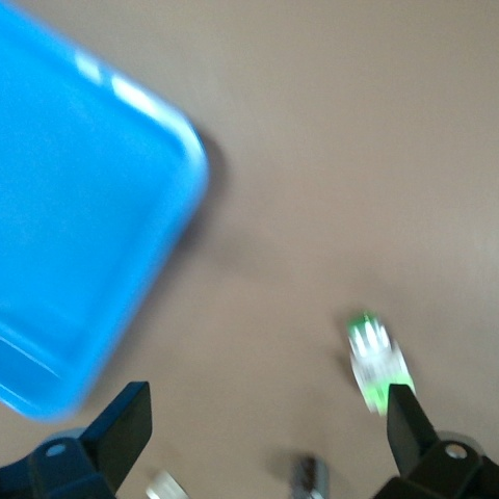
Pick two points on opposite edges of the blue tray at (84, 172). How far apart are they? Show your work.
Actual size ~ 25.8 cm
Edge pixels: (82, 50), (82, 398)
Apparent size = 398 - 50 = 348 px
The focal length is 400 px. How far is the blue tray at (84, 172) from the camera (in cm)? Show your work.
Depth = focal length * actual size / apparent size = 400 * 25.8 / 348 = 29.7 cm
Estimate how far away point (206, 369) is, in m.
0.33
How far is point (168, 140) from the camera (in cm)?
29.6
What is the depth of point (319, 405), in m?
0.33
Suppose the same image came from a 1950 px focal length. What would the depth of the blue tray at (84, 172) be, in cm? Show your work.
Depth = focal length * actual size / apparent size = 1950 * 25.8 / 348 = 144.6 cm
